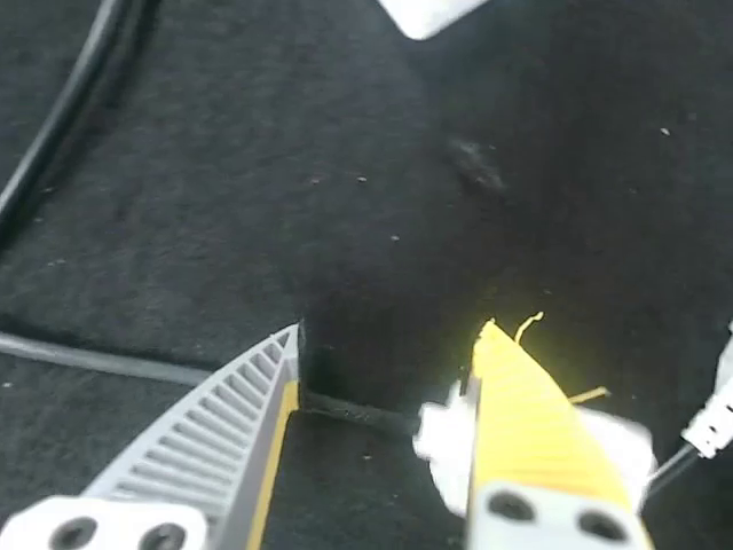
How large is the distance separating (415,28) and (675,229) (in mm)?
96

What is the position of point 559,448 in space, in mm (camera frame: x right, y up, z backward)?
(35, -30, -88)

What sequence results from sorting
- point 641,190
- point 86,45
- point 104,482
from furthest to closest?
point 641,190, point 86,45, point 104,482

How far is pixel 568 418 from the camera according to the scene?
9.5 cm

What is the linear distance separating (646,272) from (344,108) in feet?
0.325

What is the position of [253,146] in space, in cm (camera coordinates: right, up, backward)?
(-2.6, 3.1, -13.4)

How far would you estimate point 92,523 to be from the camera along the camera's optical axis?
0.070 metres

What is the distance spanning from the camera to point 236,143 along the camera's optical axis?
0.439 ft

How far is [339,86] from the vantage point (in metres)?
0.138

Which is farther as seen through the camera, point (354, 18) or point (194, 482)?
point (354, 18)

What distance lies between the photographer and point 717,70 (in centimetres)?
15.5

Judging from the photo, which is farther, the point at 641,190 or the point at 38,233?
the point at 641,190

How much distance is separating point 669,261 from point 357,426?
10.3 centimetres

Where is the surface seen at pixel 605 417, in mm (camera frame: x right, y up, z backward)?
(73, -43, -151)

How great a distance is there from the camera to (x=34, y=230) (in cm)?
12.7

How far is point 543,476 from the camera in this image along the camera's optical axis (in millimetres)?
81

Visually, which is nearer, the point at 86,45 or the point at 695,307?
the point at 86,45

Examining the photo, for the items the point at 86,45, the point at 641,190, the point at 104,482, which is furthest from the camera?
the point at 641,190

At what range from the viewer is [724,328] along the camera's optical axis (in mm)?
157

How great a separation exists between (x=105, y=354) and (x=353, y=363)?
62mm

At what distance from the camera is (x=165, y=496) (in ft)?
0.256

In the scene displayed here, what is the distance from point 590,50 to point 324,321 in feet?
0.352
